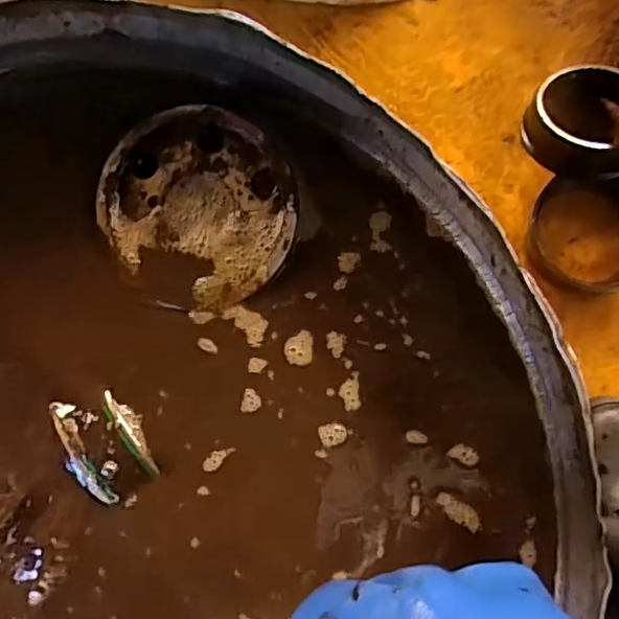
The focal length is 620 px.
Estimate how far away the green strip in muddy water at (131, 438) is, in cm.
36.6
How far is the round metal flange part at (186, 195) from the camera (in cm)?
37.7
